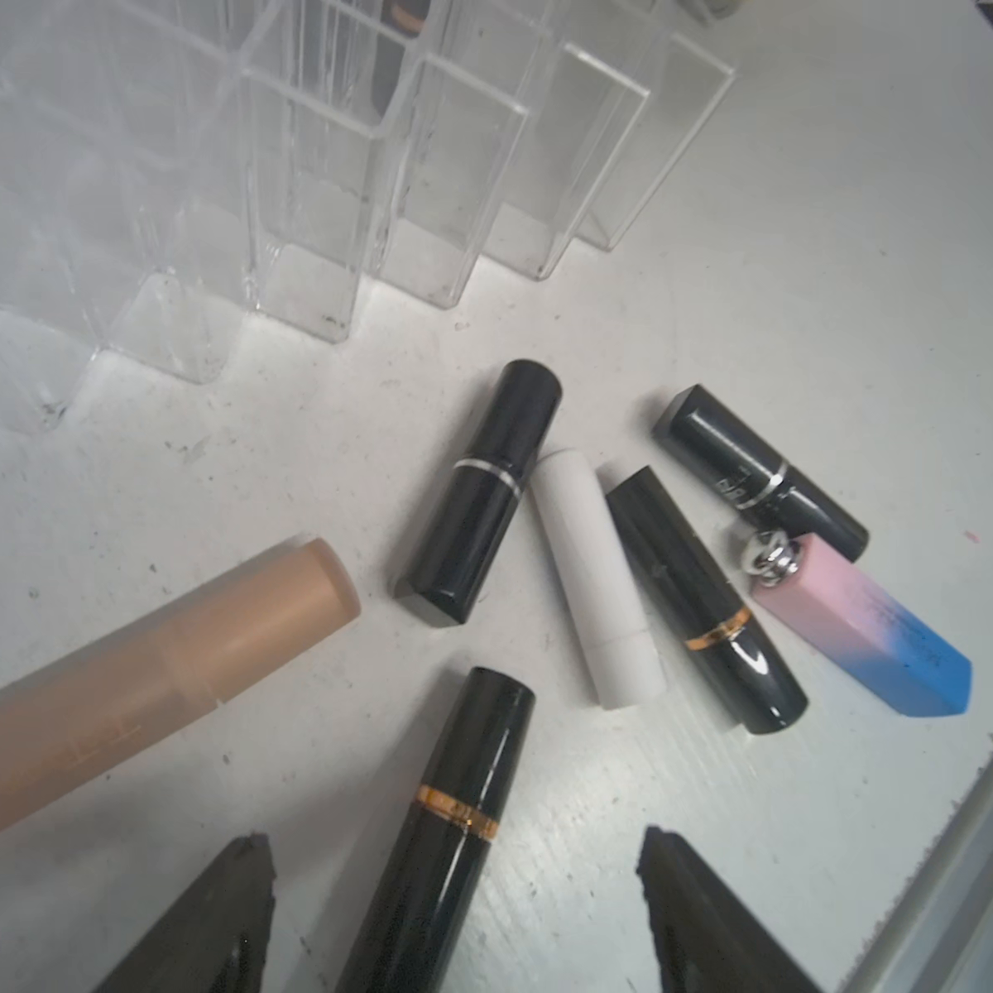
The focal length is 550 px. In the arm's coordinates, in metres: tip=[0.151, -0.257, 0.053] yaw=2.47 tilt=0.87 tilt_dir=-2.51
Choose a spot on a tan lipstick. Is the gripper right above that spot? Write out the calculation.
Tan lipstick: pixel (133, 697)
Going straight down, the gripper lands at: (394, 828)
Offset right in the image ≈ -0.056 m
Offset up in the image ≈ 0.026 m
Image right, in the arm's axes = (cos(yaw), sin(yaw)) = (cos(2.47), sin(2.47)) = (-0.783, 0.622)
Image up, in the arm's axes = (-sin(yaw), cos(yaw)) = (-0.622, -0.783)
Move = offset right × image right + offset up × image up = -0.056 × (-0.783, 0.622) + 0.026 × (-0.622, -0.783) = (0.028, -0.055) m
Goal = tip + move = (0.151, -0.257) + (0.028, -0.055) = (0.179, -0.312) m
Distance to move = √(0.028² + (-0.055)²) = 0.062 m
Lined up (within 0.02 m)? 0.062 ≥ 0.02, so no
